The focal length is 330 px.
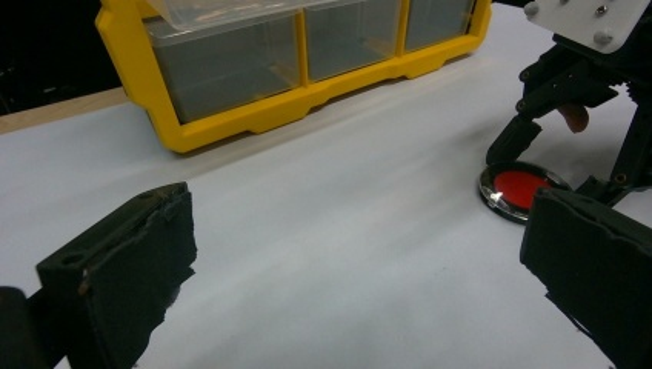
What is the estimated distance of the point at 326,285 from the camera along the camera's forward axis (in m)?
0.190

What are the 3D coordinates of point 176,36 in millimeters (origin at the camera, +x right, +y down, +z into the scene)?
(-101, -100, 223)

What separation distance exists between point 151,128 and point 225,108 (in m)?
0.087

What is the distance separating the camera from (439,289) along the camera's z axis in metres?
0.187

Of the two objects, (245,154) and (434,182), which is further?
(245,154)

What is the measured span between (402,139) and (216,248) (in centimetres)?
18.0

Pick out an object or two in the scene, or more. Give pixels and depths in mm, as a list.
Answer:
- case (520, 189): 232 mm

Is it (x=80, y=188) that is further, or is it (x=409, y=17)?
(x=409, y=17)

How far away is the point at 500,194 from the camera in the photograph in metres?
0.229

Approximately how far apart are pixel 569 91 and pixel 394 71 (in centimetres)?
18.1

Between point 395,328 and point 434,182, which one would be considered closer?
point 395,328

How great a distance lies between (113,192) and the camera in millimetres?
251

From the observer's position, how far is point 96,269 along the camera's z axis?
0.194ft

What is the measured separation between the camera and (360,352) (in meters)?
0.162

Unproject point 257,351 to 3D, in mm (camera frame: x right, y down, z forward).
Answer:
(-34, 82, 164)

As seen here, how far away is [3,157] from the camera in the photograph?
11.28 inches

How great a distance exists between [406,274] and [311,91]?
19.4 centimetres

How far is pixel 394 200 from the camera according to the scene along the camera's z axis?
0.239 metres
